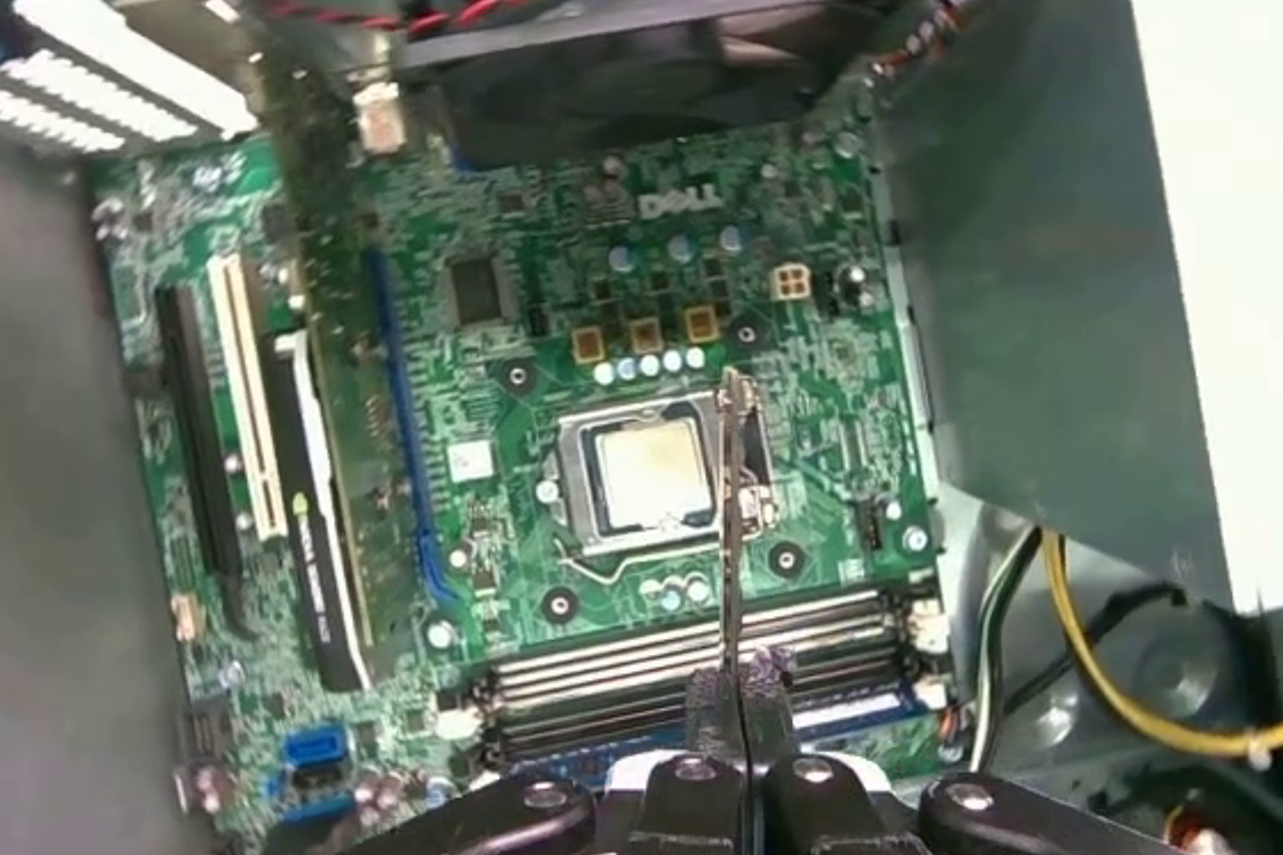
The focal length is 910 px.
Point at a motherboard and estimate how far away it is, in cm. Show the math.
Position in the image: (424, 379)
Edges: (148, 485), (912, 378)
Size in the image = sqrt((912 - 148)^2 + (485 - 378)^2) = 771 px
Physical size: about 24.6 cm
Depth = focal length * physical size / size in the image = 910 * 24.6 / 771 = 29.0 cm
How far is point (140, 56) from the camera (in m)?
0.206
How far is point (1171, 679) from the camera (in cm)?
31.8
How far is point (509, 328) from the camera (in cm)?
29.1
